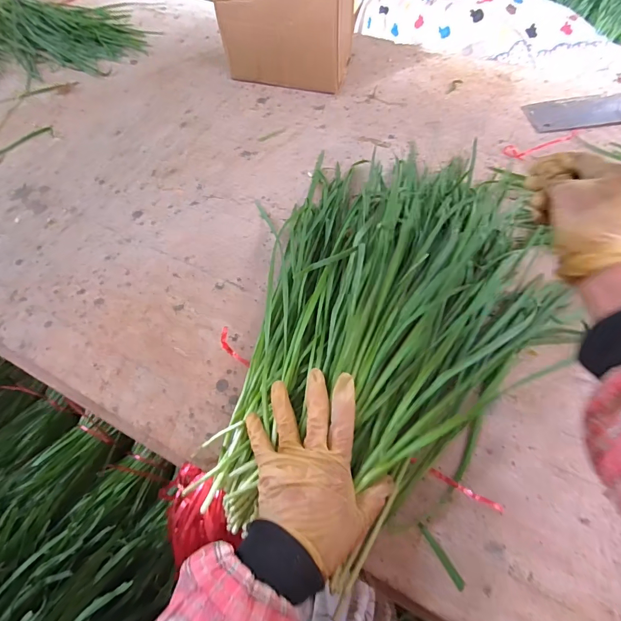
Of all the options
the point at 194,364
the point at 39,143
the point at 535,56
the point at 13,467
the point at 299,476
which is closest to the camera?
the point at 299,476

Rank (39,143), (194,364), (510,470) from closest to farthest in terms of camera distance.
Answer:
(510,470) → (194,364) → (39,143)

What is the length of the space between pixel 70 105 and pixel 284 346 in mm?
726

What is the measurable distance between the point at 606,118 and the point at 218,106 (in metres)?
0.693

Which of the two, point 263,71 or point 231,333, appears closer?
point 231,333

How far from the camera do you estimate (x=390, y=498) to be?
1.167 feet

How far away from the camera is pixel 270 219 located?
0.587m

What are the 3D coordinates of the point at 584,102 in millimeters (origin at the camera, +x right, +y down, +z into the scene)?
(489, -371, 677)

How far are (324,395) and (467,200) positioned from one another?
34.6 centimetres

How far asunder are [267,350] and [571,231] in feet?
1.006

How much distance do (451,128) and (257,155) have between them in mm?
342

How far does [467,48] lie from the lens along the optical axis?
112.4cm

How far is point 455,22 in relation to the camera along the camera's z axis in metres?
1.121

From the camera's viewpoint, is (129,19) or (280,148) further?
(129,19)

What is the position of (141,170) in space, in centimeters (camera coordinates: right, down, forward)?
(-28.4, -23.6, 66.2)

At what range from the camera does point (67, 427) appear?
67.4 centimetres

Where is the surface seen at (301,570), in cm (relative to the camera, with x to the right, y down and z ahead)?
(-0.6, 19.5, 29.8)

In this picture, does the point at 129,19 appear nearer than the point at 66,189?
No

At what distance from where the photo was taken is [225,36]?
72.7 centimetres

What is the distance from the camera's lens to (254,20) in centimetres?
67.4

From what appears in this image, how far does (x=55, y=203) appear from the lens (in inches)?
24.84

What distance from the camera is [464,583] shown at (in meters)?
0.341

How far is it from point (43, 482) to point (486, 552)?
2.013ft
